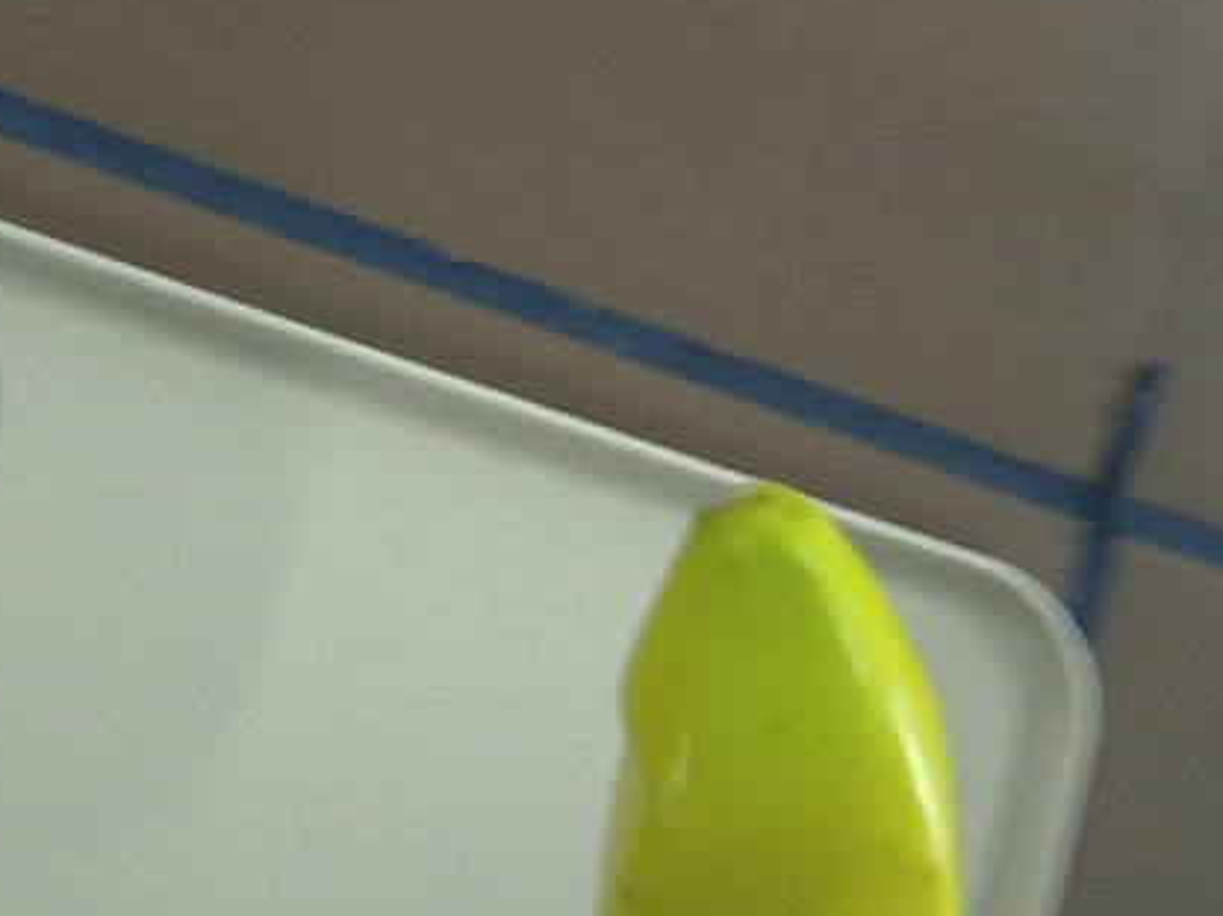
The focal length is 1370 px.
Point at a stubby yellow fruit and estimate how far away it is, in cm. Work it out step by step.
Position in the image: (776, 905)
Edges: (623, 762), (947, 762)
Span in pixels = 947 - 623 = 324 px
Actual span ≈ 2.6 cm
Depth = focal length · actual span / span in pixels = 1370 · 2.6 / 324 = 11.0 cm
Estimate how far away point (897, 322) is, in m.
0.295
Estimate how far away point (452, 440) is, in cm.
28.5
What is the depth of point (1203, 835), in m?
0.292
